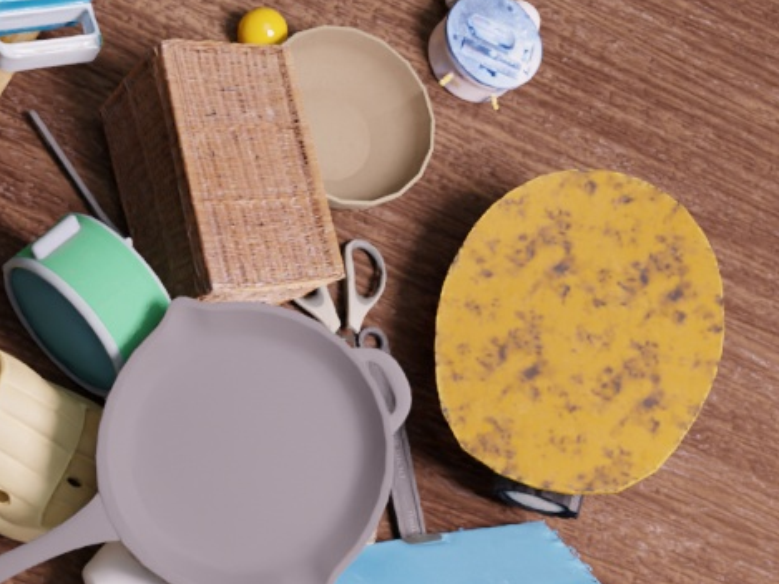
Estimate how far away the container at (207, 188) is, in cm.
112.1
